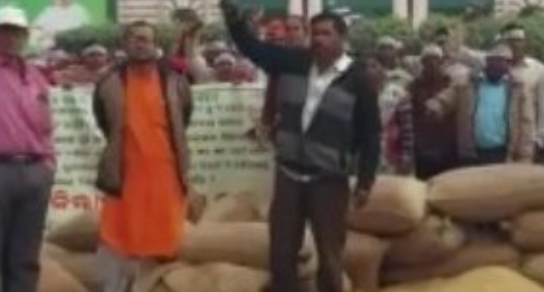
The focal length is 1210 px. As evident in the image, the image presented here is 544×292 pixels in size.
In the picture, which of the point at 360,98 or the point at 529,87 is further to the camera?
the point at 529,87

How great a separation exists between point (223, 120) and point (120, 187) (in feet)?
5.37

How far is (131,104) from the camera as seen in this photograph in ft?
18.6

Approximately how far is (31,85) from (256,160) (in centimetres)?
222

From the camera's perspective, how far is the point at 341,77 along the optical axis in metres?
5.29

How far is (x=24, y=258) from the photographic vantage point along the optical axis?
535cm

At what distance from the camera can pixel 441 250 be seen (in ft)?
19.7

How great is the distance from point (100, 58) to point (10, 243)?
285 cm

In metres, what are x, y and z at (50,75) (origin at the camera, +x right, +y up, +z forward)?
(-1.52, 0.49, 8.44)

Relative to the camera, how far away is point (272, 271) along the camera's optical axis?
5540mm

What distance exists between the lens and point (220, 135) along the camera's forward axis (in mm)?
7268

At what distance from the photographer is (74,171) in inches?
296

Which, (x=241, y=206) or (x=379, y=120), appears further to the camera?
(x=241, y=206)

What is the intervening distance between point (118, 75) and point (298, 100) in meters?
0.92

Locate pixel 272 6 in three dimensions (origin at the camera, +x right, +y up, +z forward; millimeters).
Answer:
(3, 4300, 37184)

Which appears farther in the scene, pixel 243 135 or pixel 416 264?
pixel 243 135

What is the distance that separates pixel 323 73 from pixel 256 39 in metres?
0.36

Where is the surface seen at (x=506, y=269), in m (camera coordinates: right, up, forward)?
(1.14, -0.60, 5.84)

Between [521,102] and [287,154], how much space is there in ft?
6.98

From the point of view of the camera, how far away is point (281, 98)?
538 centimetres

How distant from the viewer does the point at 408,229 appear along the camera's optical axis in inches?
234
